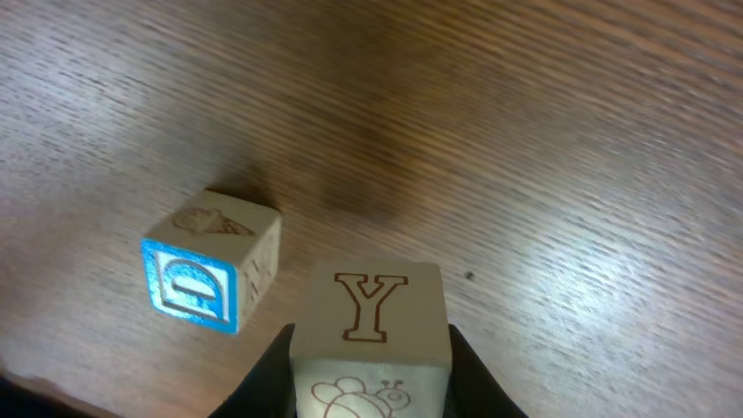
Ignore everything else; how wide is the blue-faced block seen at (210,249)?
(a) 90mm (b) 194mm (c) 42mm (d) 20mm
c
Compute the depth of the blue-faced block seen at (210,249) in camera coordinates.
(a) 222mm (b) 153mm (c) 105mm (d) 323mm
c
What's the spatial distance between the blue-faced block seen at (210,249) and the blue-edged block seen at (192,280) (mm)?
11mm.
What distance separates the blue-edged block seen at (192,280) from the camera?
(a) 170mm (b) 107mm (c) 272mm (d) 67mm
b
